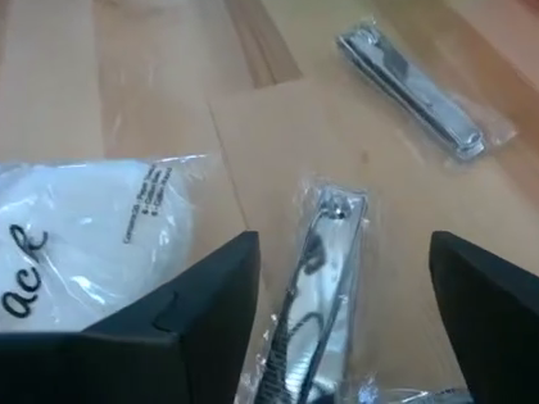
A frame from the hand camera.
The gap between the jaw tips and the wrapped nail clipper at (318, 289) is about 2 centimetres.
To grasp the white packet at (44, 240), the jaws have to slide left.
